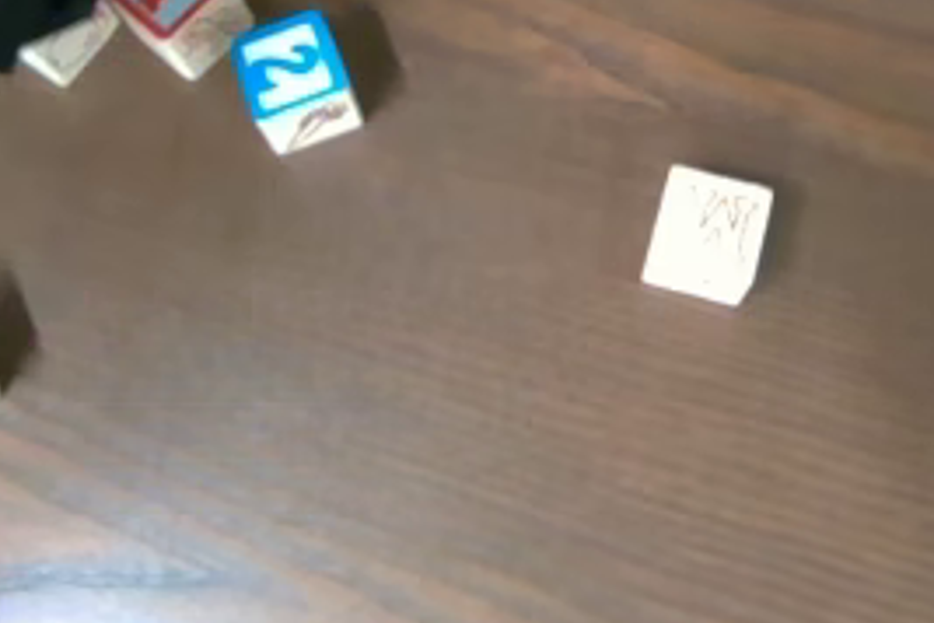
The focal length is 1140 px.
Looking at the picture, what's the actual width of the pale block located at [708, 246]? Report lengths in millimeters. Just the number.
30

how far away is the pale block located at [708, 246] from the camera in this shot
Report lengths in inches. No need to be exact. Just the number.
13

